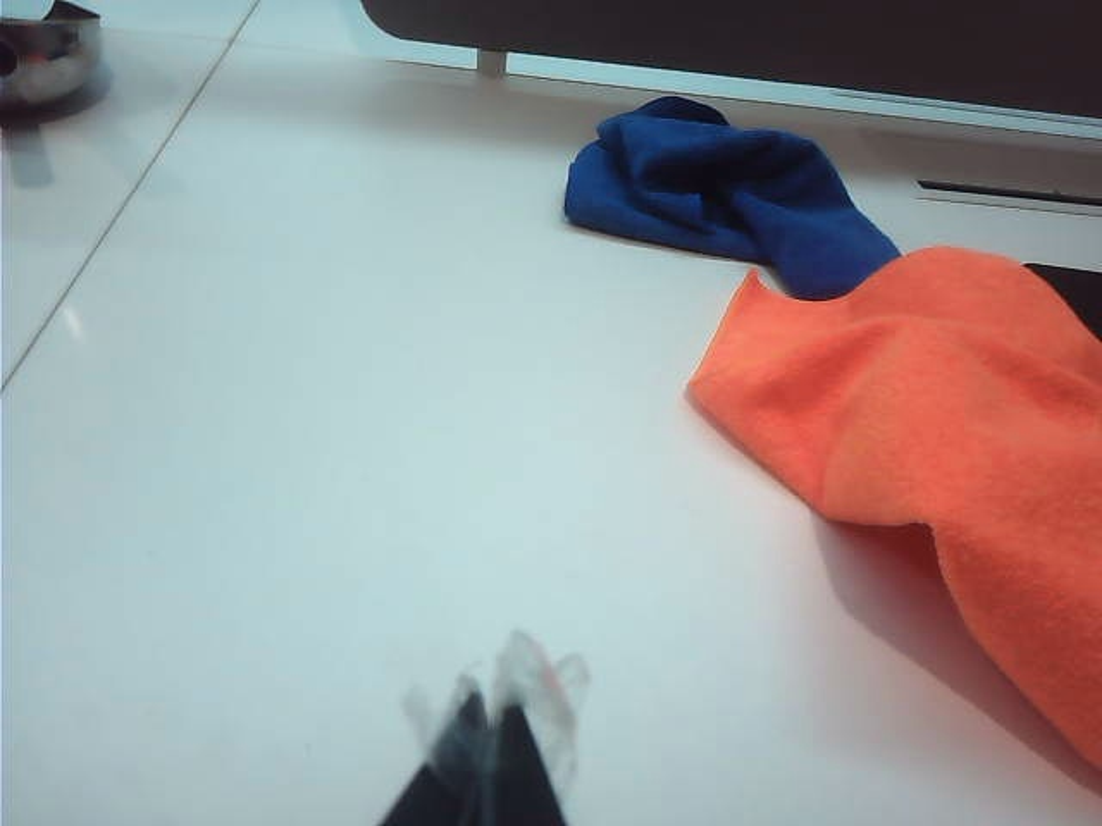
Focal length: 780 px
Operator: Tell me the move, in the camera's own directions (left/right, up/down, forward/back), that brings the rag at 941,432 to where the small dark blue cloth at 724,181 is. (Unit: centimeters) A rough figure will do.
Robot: left by 3, then up by 15, then forward by 21
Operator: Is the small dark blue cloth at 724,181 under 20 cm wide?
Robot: yes
